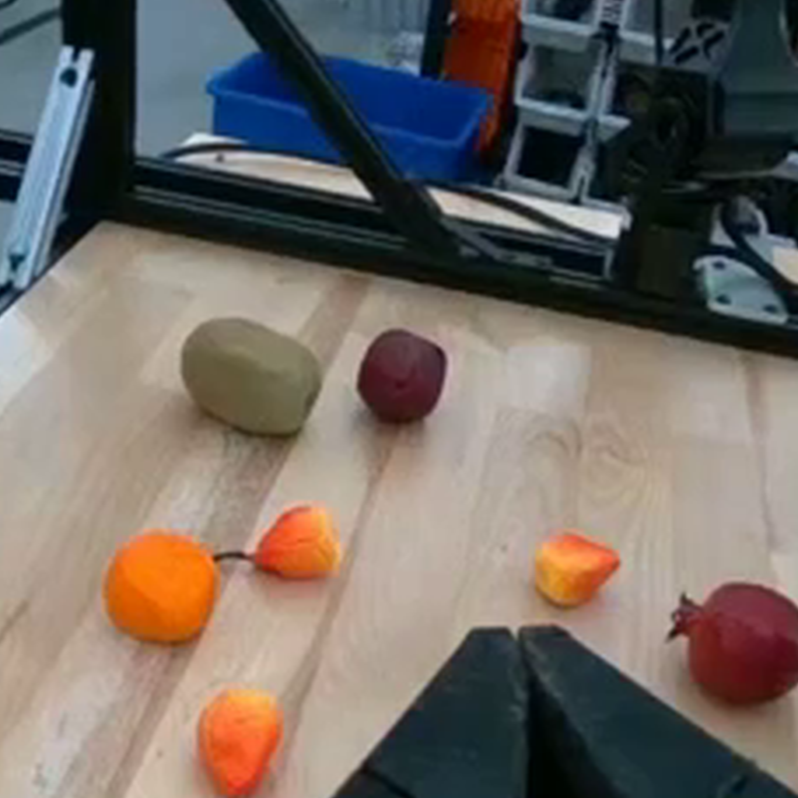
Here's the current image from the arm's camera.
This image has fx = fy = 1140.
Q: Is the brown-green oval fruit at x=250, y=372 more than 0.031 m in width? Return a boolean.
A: True
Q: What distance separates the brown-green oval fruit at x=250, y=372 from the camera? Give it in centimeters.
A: Approximately 54.3 cm
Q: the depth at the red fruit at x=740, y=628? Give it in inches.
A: Approximately 17.2 in
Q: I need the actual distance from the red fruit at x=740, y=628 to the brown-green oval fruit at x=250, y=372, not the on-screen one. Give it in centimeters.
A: Approximately 25.4 cm
